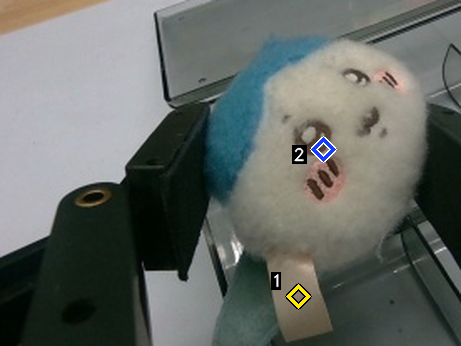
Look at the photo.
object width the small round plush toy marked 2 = 51 mm
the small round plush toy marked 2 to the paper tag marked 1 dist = 31 mm
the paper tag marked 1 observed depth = 76 mm
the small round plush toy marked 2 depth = 76 mm
